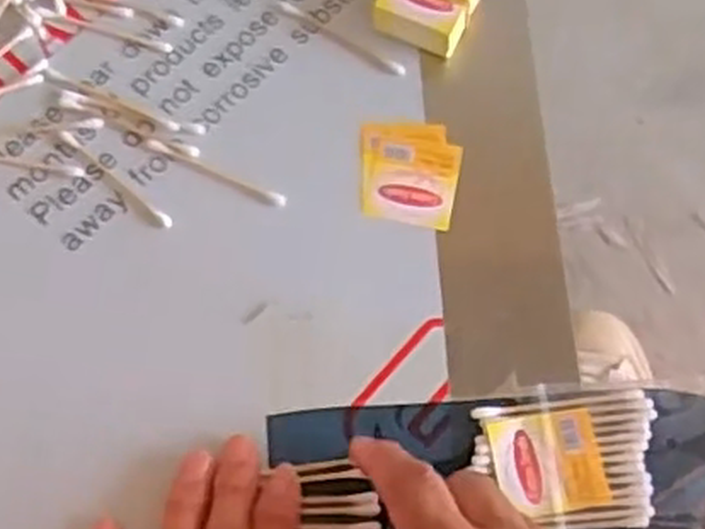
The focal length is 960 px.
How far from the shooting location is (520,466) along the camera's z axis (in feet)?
1.281

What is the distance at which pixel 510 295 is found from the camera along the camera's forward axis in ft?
1.383

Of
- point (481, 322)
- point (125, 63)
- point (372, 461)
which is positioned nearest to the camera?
point (372, 461)

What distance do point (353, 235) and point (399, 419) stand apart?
3.37 inches

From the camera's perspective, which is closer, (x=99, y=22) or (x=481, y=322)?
(x=481, y=322)

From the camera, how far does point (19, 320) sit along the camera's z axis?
416 millimetres

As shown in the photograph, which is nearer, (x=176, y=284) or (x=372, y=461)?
(x=372, y=461)

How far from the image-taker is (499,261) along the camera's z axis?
427 mm

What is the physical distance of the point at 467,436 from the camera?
1.311 feet

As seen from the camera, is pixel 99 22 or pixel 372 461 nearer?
pixel 372 461

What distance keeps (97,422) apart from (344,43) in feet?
0.693

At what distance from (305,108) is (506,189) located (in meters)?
0.103

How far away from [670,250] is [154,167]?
61.5 cm

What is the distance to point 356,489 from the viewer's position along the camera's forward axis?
0.387m

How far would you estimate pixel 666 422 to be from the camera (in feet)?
1.299

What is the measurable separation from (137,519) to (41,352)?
0.269ft

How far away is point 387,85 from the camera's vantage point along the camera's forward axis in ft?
1.500

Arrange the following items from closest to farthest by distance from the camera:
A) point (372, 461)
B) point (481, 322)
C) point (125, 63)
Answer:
point (372, 461) < point (481, 322) < point (125, 63)

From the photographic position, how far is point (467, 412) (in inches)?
15.86

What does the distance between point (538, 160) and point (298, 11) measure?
141 millimetres

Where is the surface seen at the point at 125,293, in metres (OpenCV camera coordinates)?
(-0.100, 0.013, 0.423)

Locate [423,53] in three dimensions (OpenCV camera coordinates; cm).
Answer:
(3.5, -10.4, 46.8)

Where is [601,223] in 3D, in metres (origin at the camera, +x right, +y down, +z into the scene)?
(0.242, -0.040, 0.923)
